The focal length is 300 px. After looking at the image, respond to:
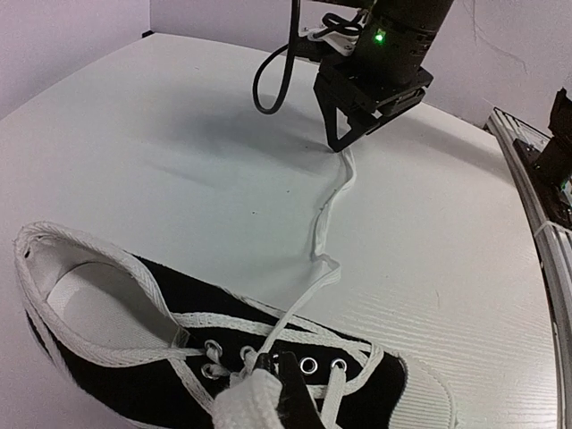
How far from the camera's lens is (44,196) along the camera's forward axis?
222 mm

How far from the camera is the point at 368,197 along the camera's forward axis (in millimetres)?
277

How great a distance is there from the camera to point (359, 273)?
0.721 ft

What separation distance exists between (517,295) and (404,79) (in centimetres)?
22.5

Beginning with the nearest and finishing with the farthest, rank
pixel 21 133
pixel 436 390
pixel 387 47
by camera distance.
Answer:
pixel 436 390 → pixel 387 47 → pixel 21 133

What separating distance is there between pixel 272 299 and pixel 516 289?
23.7cm

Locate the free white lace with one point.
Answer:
(323, 228)

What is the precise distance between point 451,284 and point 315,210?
13.5cm

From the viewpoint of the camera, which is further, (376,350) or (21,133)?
(21,133)

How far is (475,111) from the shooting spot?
484 mm

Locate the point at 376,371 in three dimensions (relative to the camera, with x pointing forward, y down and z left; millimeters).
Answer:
(131, 80, -49)

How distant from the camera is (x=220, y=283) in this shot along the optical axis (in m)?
0.199

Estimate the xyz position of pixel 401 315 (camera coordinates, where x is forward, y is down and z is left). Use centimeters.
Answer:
(19.9, 7.6, -9.0)

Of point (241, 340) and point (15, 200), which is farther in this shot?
point (15, 200)

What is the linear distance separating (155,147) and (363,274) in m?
0.227

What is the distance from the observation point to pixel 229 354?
4.30 inches

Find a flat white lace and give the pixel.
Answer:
(246, 397)

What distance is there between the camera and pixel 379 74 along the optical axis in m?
0.221

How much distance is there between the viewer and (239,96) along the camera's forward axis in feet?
1.230
